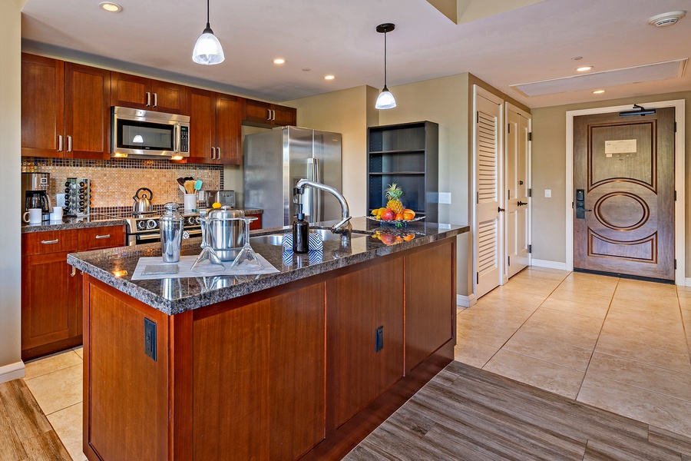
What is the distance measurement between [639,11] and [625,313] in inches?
106

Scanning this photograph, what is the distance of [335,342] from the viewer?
1.77 meters

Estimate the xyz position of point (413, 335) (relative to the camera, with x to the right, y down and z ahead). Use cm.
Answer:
(40, 62, 237)

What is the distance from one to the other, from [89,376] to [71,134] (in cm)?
235

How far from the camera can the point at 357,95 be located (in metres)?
4.52

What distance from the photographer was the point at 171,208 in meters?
1.55

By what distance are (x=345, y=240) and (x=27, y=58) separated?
9.07ft

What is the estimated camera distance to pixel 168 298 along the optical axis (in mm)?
1070

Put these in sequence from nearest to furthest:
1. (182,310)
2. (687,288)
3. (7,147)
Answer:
(182,310)
(7,147)
(687,288)

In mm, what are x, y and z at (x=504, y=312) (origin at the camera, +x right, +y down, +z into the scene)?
(1551, 800, 3924)

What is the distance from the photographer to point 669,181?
16.1ft

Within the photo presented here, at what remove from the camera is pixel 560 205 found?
18.8 feet

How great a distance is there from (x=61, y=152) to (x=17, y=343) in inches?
57.2

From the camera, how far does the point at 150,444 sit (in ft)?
4.23

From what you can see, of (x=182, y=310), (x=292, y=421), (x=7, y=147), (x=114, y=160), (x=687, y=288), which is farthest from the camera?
(x=687, y=288)

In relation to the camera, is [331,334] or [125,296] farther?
[331,334]

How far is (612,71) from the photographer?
3945 millimetres

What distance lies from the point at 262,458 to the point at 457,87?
3697 mm

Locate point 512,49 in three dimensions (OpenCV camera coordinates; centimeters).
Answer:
(137, -149, 329)

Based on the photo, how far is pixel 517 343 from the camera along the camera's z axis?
10.4 ft

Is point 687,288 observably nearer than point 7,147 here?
No

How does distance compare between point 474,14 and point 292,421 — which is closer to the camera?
point 292,421

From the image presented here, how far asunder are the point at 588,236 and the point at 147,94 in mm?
5658
